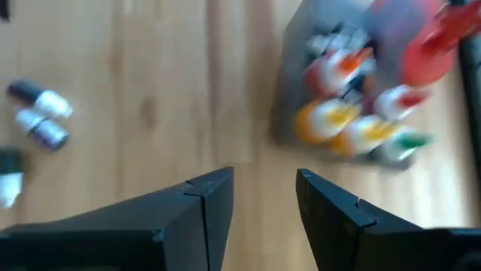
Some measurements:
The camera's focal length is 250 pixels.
- the dark food coloring bottle at pixel (49, 135) left-right relation to gripper: left
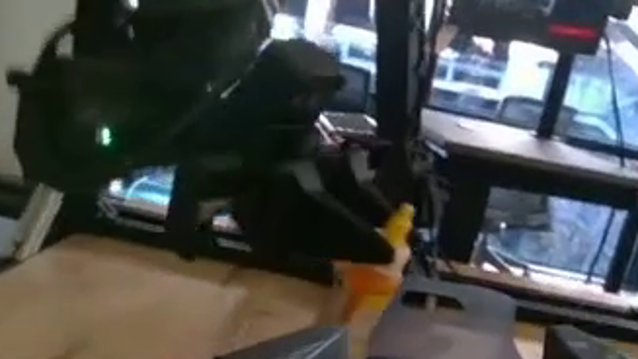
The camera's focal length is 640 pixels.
- the yellow bottle at pixel (371, 279) left-right relation to gripper: left
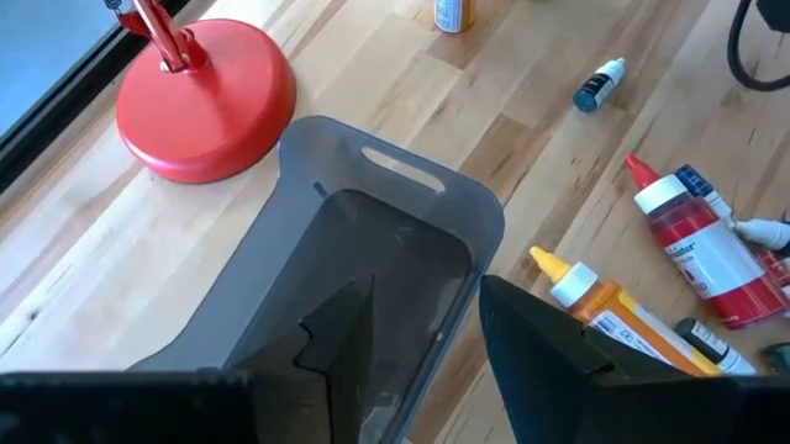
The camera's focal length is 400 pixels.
- the orange-yellow bottle at pixel (596, 301) left-right relation to gripper: right
